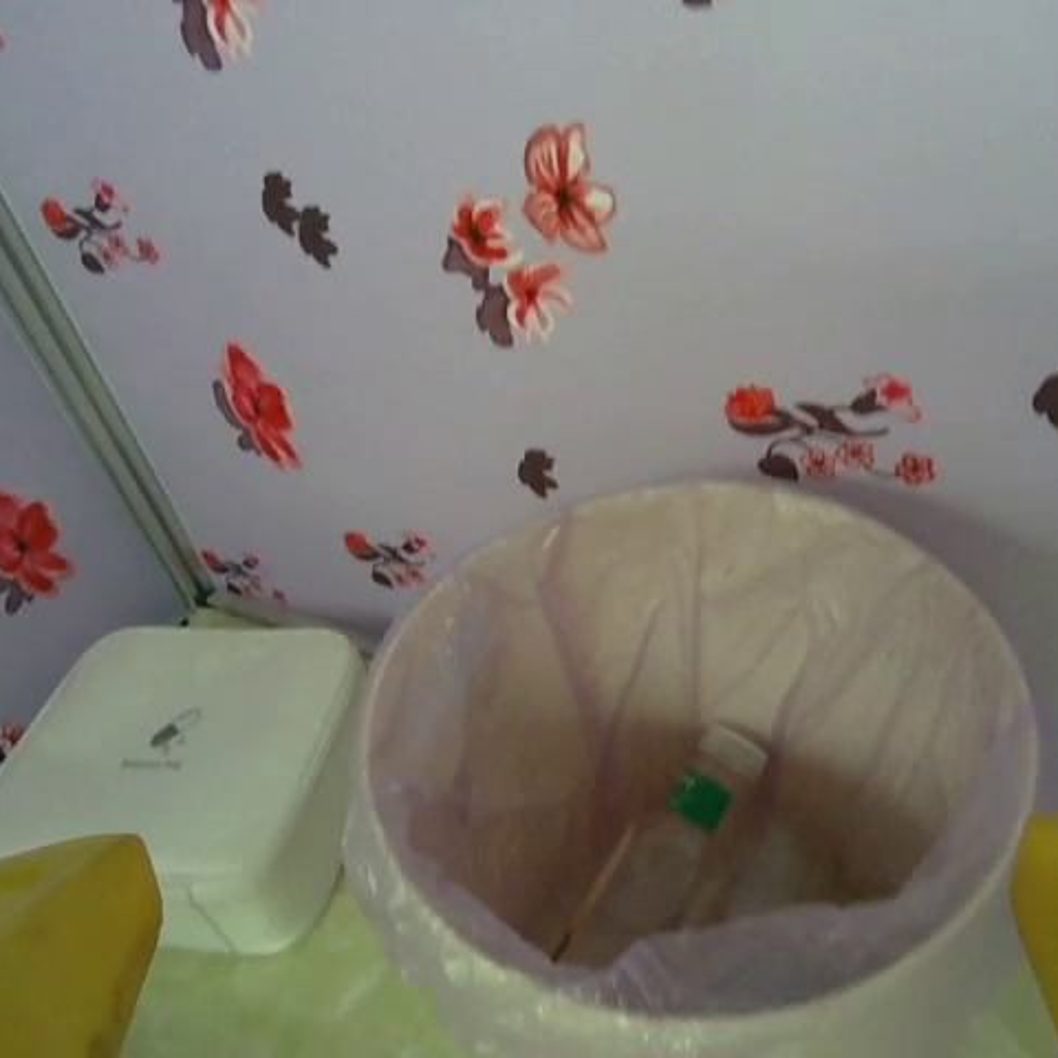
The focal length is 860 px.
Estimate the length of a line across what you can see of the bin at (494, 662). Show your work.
True size ≈ 24.1 cm
Opposite edges: (362, 770), (1034, 770)
Size in pixels = 1034 - 362 = 672 px
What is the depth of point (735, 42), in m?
0.384
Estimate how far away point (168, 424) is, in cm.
78.8
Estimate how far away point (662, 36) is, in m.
0.396
